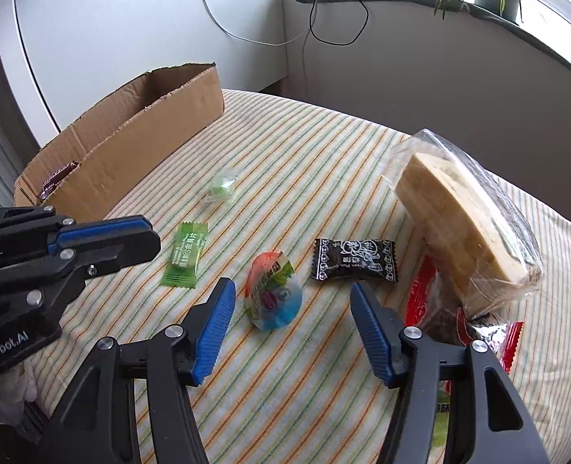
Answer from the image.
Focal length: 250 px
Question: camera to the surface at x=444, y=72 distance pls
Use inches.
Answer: approximately 14.8 in

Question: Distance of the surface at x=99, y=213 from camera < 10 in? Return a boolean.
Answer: true

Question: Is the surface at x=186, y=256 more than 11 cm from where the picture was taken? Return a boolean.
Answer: true

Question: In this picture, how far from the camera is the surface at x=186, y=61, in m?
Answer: approximately 0.372 m

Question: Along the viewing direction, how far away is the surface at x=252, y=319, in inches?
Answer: approximately 4.9 in

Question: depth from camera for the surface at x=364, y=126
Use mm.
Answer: approximately 228 mm

